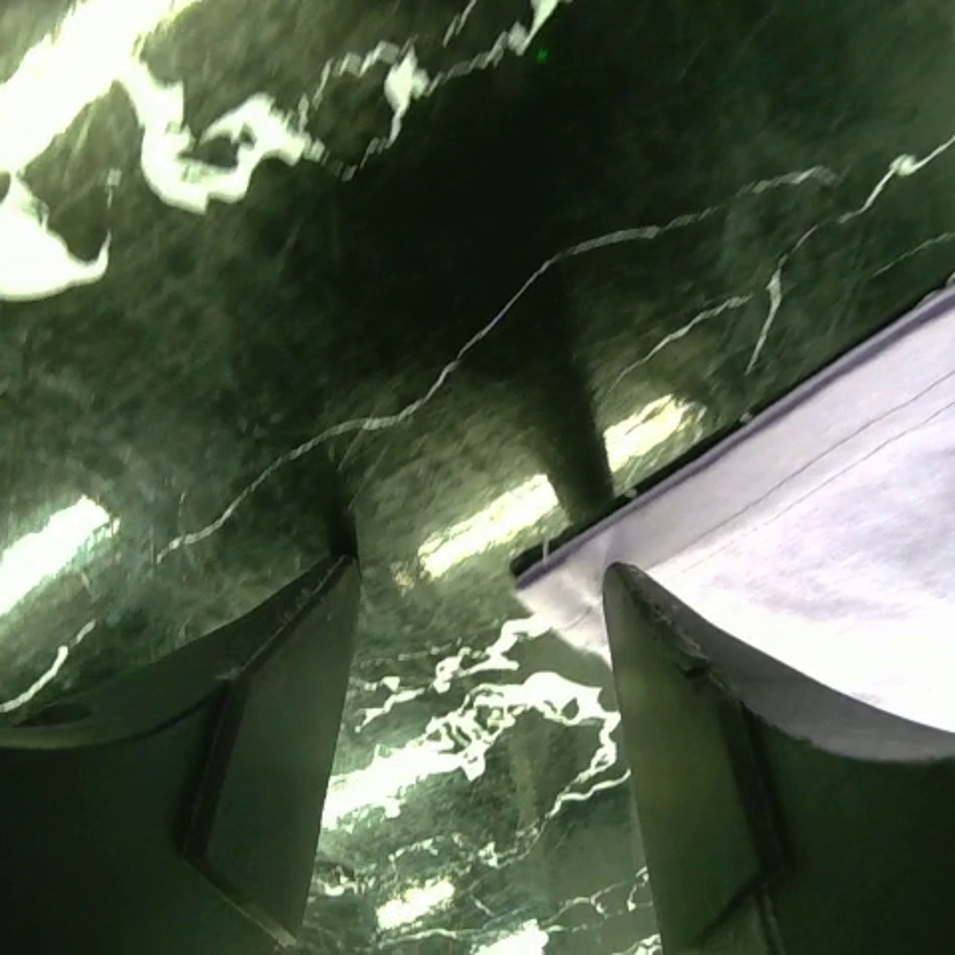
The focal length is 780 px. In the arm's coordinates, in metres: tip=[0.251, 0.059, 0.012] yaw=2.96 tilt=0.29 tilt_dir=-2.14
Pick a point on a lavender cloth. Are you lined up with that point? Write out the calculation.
Lavender cloth: at (908, 532)
Where the gripper would land: (475, 566)
Error right in the image ≈ 0.089 m
Error up in the image ≈ 0.004 m
Image right, in the arm's axes = (cos(yaw), sin(yaw)) = (cos(2.96), sin(2.96)) = (-0.984, 0.181)
Image up, in the arm's axes = (-sin(yaw), cos(yaw)) = (-0.181, -0.984)
Move = error right × image right + error up × image up = 0.089 × (-0.984, 0.181) + 0.004 × (-0.181, -0.984) = (-0.088, 0.012) m
Goal = tip + move = (0.251, 0.059) + (-0.088, 0.012) = (0.163, 0.071) m
Length of the move = √((-0.088)² + 0.012²) = 0.089 m
Lined up (within 0.02 m)? 0.089 ≥ 0.02, so no
